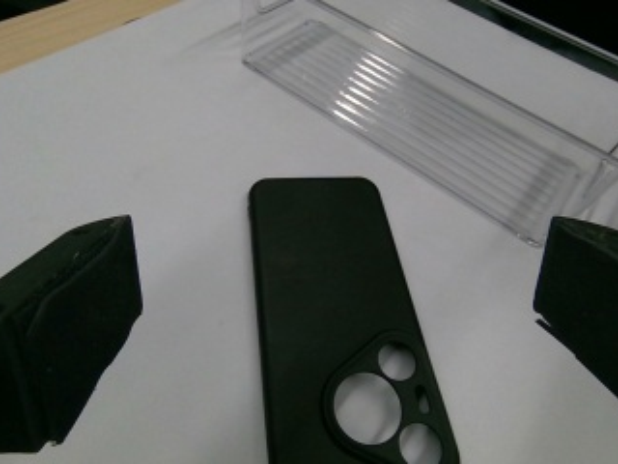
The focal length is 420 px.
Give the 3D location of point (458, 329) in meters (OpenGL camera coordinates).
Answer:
(0.077, -0.050, -0.215)

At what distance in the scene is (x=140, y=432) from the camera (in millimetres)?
171

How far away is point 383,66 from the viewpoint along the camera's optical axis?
13.28 inches

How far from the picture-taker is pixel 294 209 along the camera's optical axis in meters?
0.234

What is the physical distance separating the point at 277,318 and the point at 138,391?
6.7 cm

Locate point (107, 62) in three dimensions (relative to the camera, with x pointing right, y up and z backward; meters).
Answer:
(-0.146, 0.123, -0.303)

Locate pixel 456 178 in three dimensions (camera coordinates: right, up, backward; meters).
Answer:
(0.098, 0.035, -0.276)

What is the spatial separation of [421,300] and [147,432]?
144mm

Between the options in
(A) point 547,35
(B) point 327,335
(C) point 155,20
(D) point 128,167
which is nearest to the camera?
(B) point 327,335

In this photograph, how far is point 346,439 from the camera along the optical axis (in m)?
0.168

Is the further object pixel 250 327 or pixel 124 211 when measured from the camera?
pixel 124 211

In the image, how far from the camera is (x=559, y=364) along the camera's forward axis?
21.1cm

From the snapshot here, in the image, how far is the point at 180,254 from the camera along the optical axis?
0.221 m

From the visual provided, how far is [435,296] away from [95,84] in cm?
26.3

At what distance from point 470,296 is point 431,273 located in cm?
2.4

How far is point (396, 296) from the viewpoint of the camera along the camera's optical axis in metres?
0.210

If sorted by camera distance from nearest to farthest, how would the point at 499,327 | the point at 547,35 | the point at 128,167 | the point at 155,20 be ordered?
the point at 499,327 → the point at 128,167 → the point at 547,35 → the point at 155,20

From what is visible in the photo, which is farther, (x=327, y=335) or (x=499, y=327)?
(x=499, y=327)

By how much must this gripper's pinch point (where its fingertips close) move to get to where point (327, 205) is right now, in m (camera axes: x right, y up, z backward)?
(0.000, 0.017, -0.127)

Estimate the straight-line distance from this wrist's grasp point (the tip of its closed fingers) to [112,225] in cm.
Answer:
5.8

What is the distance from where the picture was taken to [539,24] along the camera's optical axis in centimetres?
27.4

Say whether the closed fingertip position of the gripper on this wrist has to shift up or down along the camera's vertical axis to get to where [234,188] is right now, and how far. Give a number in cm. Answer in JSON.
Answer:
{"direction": "up", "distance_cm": 2.8}

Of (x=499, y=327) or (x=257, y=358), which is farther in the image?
(x=499, y=327)

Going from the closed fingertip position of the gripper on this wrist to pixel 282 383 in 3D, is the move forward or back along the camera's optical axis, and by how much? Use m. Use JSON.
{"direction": "forward", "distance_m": 0.068}

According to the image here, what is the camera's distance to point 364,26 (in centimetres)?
24.0

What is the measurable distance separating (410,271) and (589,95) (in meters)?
0.243

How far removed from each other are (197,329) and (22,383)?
14.8cm
